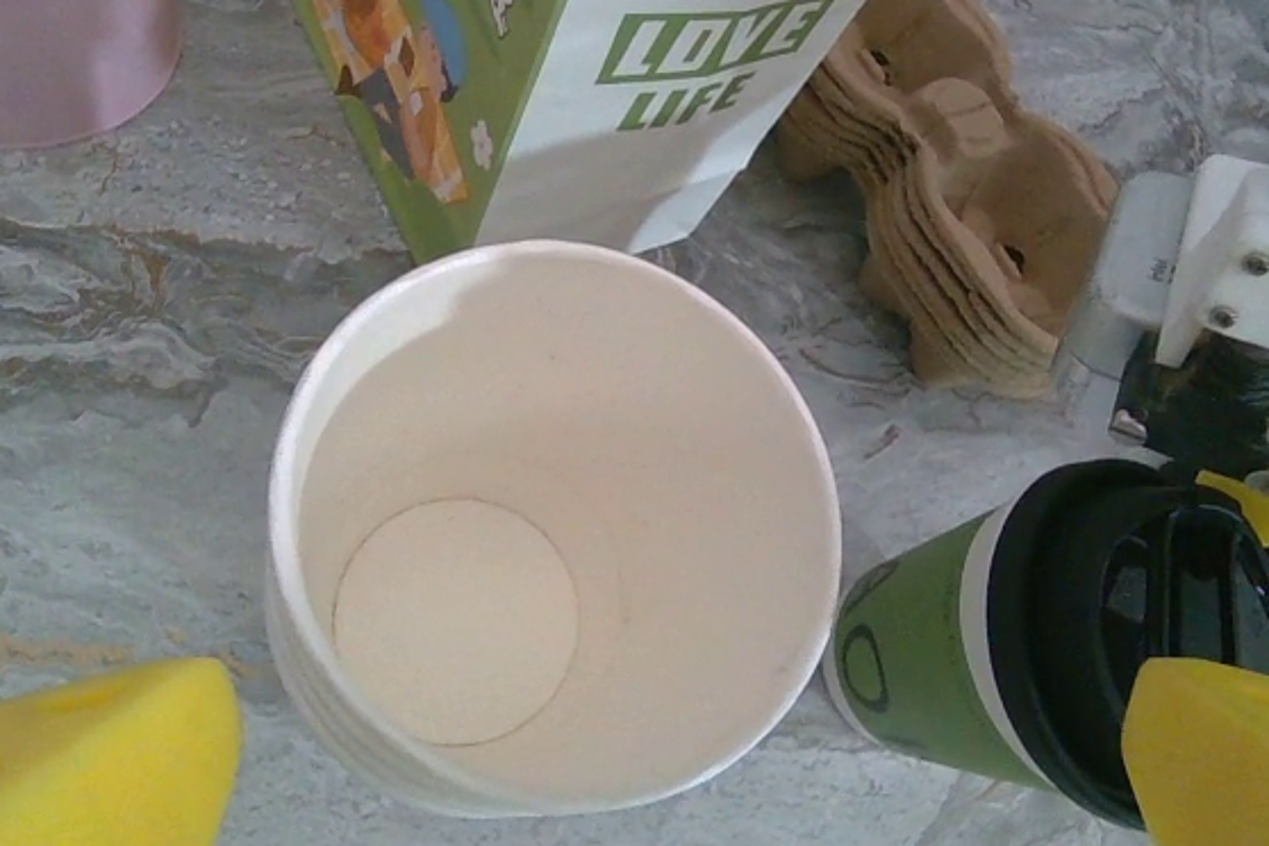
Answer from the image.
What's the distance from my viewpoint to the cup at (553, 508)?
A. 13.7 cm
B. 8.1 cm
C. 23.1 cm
C. 23.1 cm
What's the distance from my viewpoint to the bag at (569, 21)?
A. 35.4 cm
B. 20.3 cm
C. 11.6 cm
B. 20.3 cm
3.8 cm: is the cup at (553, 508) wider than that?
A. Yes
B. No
A. Yes
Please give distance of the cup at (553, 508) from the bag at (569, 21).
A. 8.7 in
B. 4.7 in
B. 4.7 in
